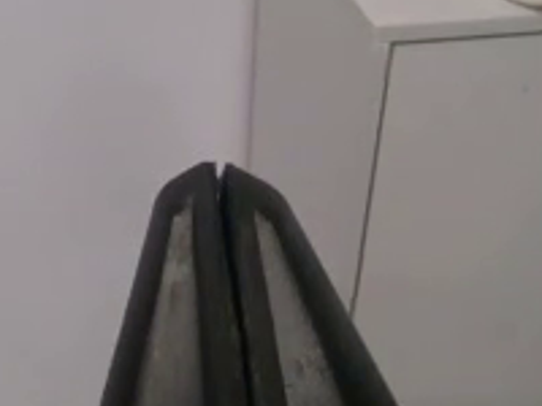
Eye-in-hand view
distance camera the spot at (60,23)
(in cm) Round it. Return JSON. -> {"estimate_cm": 76}
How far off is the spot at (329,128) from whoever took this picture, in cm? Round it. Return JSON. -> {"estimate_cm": 62}
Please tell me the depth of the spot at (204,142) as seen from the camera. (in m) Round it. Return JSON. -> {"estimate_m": 0.86}
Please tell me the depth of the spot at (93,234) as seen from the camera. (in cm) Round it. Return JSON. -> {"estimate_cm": 89}
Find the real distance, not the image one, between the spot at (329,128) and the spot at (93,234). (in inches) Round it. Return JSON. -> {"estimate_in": 14}
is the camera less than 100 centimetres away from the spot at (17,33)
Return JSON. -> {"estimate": true}
